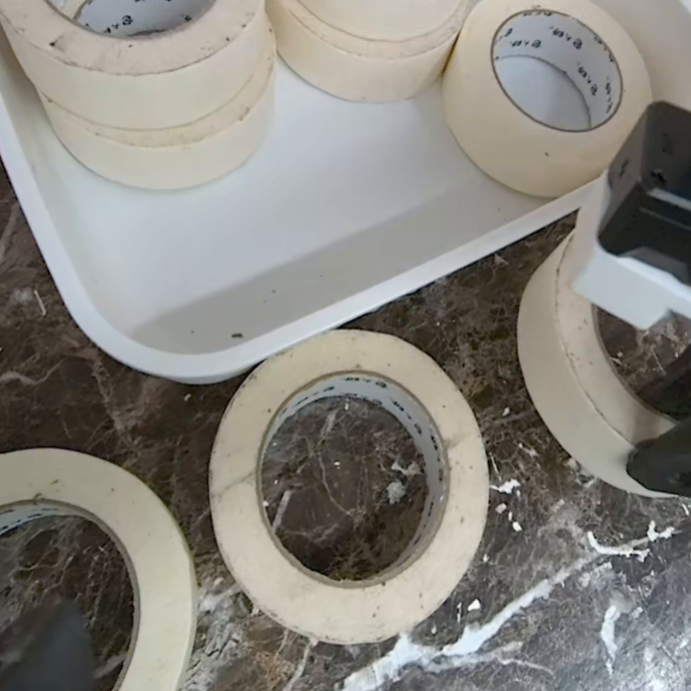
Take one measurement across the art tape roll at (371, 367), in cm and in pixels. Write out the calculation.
Actual size: about 11.3 cm
Opposite edges: (210, 487), (487, 487)
Size in pixels = 487 - 210 = 277 px
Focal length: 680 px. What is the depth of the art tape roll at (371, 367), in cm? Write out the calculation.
Distance = focal length * actual size / size in pixels = 680 * 11.3 / 277 = 27.7 cm
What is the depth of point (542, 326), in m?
0.281
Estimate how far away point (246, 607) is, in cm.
28.2
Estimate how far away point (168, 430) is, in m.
0.303
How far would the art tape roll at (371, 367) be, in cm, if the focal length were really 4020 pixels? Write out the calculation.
Distance = focal length * actual size / size in pixels = 4020 * 11.3 / 277 = 164.0 cm
